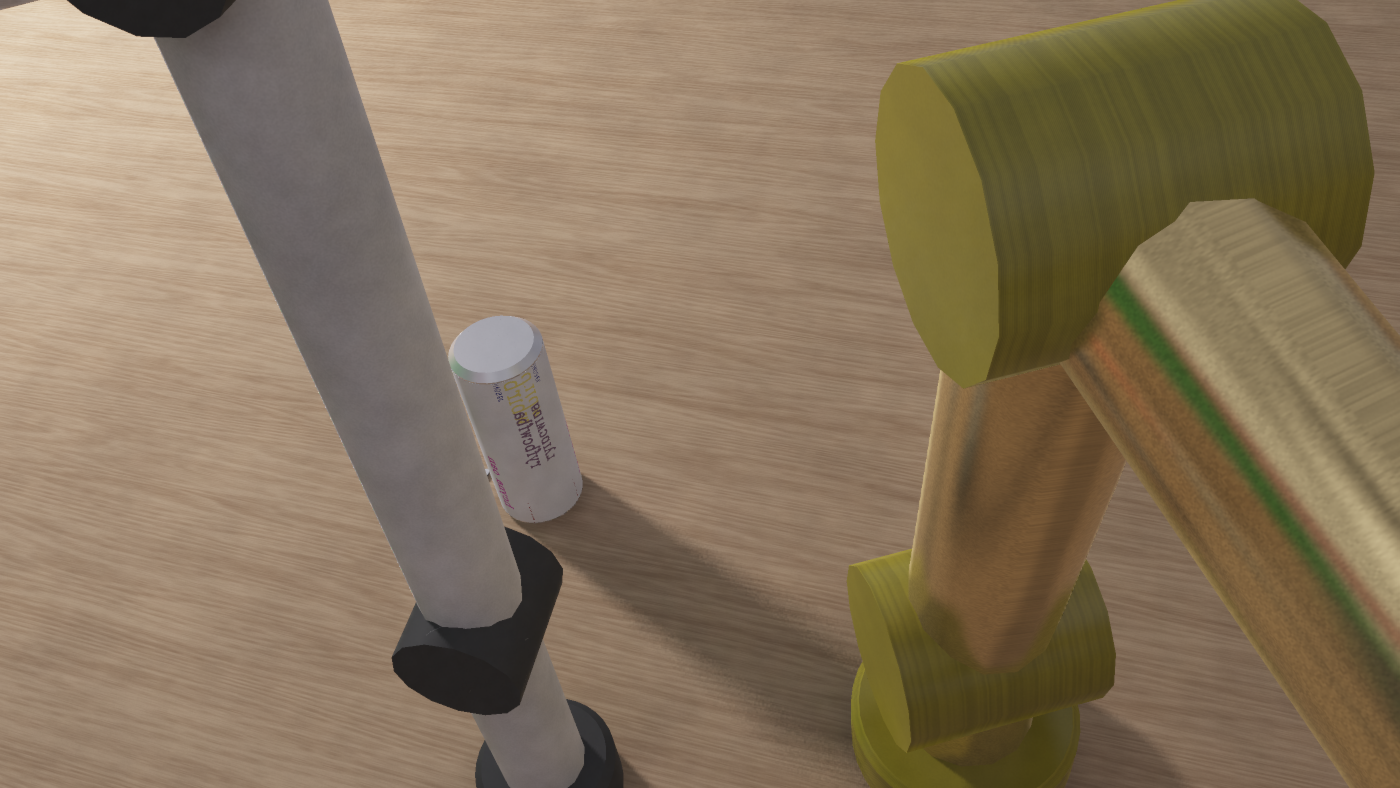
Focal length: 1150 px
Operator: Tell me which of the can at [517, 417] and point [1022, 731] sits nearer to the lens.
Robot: point [1022, 731]
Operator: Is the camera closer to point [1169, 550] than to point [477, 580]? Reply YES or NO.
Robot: NO
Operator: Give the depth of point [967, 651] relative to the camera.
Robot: 46.4 centimetres
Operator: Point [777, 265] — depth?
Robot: 86.0 centimetres
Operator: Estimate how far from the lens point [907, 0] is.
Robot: 110.5 centimetres
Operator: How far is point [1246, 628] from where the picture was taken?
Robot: 26.0 centimetres
